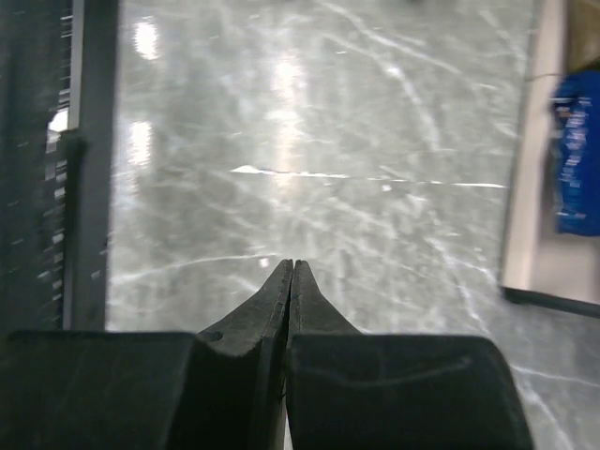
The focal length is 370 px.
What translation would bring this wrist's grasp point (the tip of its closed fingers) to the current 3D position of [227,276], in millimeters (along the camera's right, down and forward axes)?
(-67, 30, 187)

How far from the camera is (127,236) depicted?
319 mm

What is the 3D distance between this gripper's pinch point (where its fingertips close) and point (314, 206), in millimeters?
209

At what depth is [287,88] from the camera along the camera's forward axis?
35.4 centimetres

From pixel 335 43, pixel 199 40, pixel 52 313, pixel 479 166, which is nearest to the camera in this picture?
pixel 52 313

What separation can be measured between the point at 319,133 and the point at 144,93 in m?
0.162

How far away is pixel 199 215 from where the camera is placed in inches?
13.10

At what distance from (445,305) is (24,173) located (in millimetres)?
406

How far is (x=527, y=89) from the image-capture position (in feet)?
1.330

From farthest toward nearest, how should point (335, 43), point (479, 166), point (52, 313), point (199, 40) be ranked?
point (479, 166) > point (335, 43) > point (199, 40) > point (52, 313)

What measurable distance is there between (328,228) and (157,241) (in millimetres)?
157

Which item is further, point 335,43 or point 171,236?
point 335,43

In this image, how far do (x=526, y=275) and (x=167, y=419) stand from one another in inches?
16.30

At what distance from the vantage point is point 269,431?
73 millimetres

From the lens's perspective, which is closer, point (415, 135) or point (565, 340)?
point (415, 135)

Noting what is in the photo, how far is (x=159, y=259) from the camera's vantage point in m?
0.324

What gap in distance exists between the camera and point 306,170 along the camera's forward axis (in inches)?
13.96

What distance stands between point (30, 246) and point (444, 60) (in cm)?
43.1

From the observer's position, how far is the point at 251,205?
34.3cm

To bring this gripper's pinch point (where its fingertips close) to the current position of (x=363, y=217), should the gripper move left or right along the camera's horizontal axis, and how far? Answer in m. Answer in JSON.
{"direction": "right", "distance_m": 0.061}

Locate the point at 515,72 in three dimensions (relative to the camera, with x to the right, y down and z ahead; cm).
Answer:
(23.3, -16.8, 40.8)

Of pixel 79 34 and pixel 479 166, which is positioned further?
pixel 479 166

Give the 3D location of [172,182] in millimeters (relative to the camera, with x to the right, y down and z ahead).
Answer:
(-120, -36, 329)

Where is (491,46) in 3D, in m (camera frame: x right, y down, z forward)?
(0.204, -0.195, 0.403)

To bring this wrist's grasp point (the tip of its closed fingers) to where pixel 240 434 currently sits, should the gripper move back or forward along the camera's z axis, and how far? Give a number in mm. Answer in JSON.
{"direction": "back", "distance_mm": 94}

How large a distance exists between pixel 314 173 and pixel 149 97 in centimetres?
16.4

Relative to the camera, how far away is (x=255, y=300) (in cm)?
10.1
